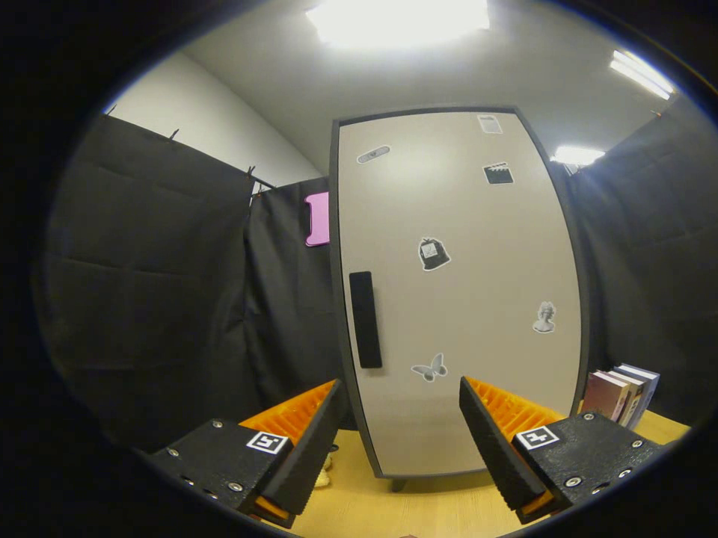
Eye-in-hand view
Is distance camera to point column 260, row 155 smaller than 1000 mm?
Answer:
nope
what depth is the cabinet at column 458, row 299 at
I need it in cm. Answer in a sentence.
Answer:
The cabinet at column 458, row 299 has a depth from the camera of 25.8 cm.
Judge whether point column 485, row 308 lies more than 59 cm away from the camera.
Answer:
nope
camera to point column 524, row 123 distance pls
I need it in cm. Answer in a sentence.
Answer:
The camera is separated from point column 524, row 123 by 26.2 cm.
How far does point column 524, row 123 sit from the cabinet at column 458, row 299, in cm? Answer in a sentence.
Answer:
Point column 524, row 123 lies at a distance from the cabinet at column 458, row 299 of about 35.2 cm.
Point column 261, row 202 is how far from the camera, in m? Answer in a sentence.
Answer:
Seen from the camera, point column 261, row 202 lies at a depth of 1.272 m.
